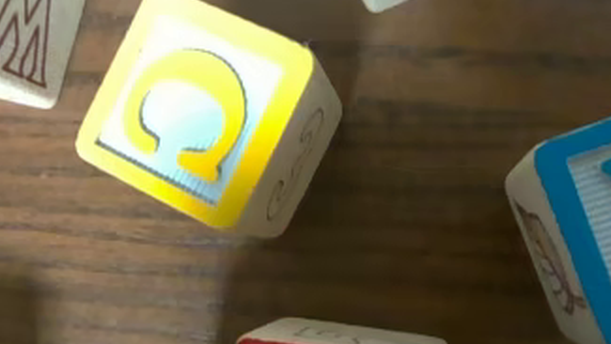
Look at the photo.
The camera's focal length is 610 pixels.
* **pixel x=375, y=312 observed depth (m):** 0.111
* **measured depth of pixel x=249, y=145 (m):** 0.088
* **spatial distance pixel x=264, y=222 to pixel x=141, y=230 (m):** 0.035
